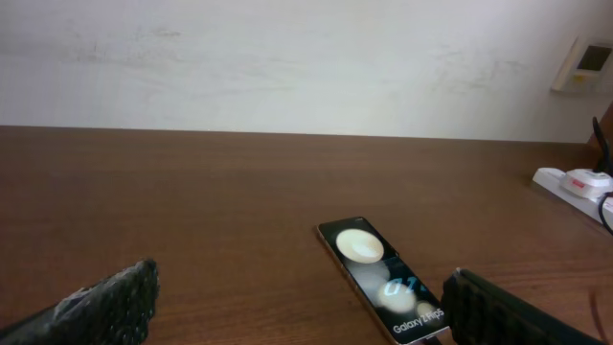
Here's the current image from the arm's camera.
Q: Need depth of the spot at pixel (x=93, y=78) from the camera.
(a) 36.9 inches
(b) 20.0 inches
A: (b)
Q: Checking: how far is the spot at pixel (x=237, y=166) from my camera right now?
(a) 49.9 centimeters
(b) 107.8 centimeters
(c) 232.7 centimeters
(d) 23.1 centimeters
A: (a)
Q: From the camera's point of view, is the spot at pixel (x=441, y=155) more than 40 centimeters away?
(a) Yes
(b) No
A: (a)
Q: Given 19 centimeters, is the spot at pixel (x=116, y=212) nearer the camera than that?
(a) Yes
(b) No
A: (b)
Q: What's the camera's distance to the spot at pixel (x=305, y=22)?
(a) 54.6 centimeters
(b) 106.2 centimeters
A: (a)
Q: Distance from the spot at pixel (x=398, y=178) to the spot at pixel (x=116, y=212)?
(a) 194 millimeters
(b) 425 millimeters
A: (b)
